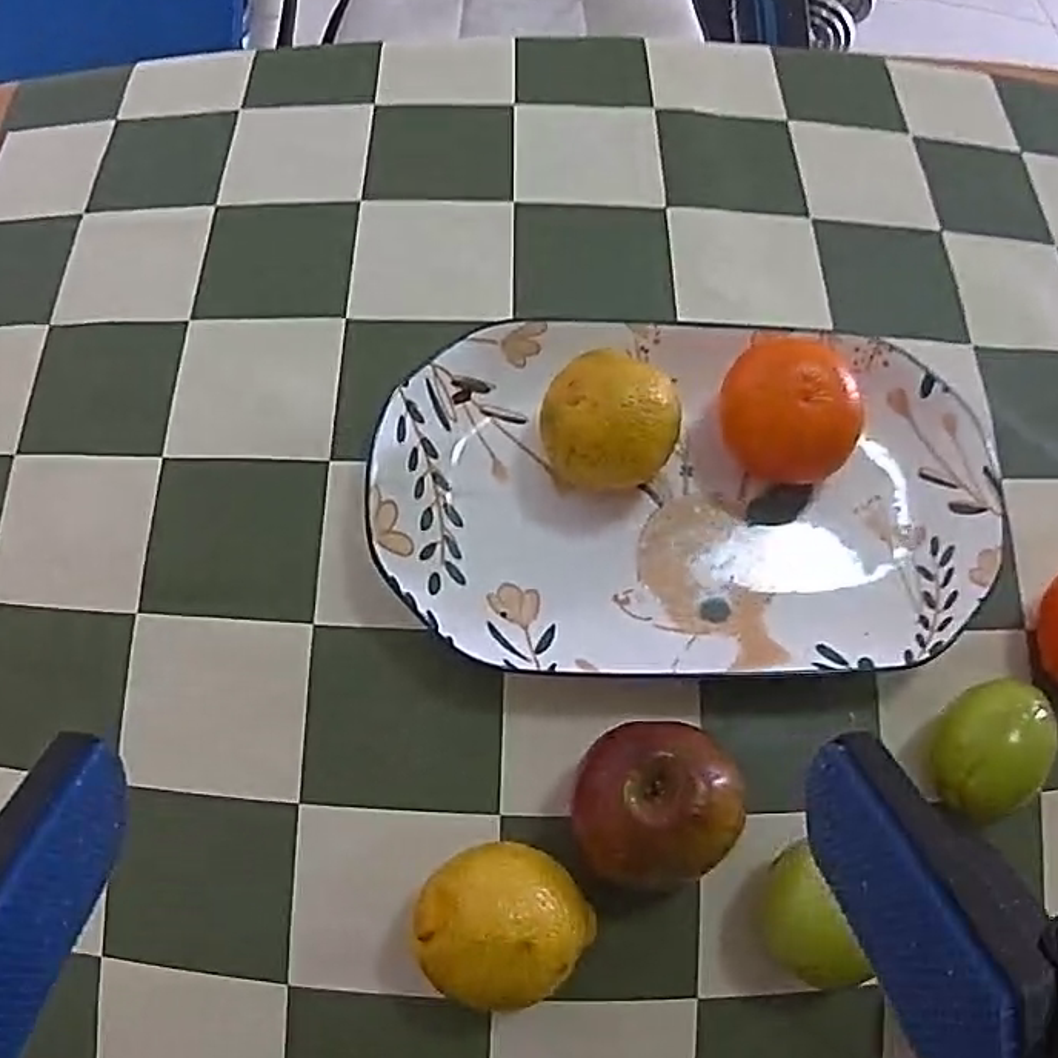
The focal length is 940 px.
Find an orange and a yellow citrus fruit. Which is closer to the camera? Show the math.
Orange: at (789, 400), depth ≈ 35.5 cm
Yellow citrus fruit: at (499, 921), depth ≈ 28.0 cm
Comparison: 28.0 < 35.5
Answer: yellow citrus fruit
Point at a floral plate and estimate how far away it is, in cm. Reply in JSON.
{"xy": [686, 574], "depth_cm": 37.6}
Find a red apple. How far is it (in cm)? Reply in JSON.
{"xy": [652, 795], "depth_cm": 30.0}
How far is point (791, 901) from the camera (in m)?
0.29
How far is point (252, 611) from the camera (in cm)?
38.4
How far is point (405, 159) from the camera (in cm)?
48.2
